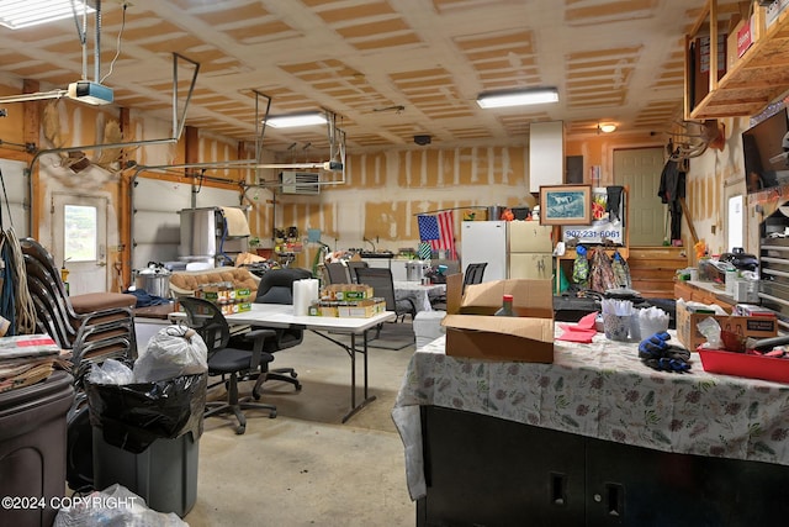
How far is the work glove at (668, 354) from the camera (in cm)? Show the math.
Edge pixels: (637, 353), (690, 353)
True size ≈ 19.0 cm
Size in the image = 690 - 637 = 53 px
Focal length ≈ 500 px
Distance = focal length * true size / size in the image = 500 * 19.0 / 53 = 179.2 cm
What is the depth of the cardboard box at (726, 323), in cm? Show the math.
Edge pixels: (676, 318), (777, 334)
True size ≈ 38.2 cm
Size in the image = sqrt((777 - 676)^2 + (334 - 318)^2) = 102 px
Distance = focal length * true size / size in the image = 500 * 38.2 / 102 = 187.3 cm
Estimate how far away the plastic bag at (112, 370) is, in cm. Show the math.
Edge pixels: (86, 375), (133, 377)
True size ≈ 21.3 cm
Size in the image = sqrt((133 - 86)^2 + (377 - 375)^2) = 47 px
Distance = focal length * true size / size in the image = 500 * 21.3 / 47 = 226.6 cm
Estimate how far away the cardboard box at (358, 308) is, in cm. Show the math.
Edge pixels: (337, 312), (385, 306)
True size ≈ 36.5 cm
Size in the image = sqrt((385 - 337)^2 + (312 - 306)^2) = 48 px
Distance = focal length * true size / size in the image = 500 * 36.5 / 48 = 380.2 cm
